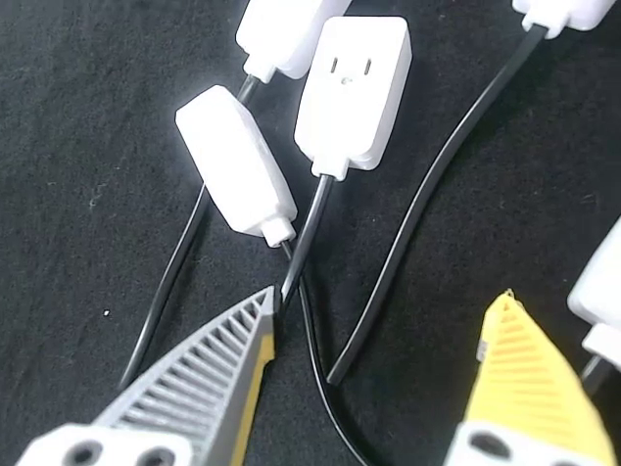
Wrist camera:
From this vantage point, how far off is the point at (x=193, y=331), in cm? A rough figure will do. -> 17
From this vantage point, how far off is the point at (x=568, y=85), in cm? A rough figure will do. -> 15
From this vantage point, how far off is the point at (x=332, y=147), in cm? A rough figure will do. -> 15
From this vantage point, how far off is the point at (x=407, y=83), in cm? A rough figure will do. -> 16
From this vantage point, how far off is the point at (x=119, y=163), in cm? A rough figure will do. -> 20
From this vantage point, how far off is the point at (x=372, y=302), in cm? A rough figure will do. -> 15
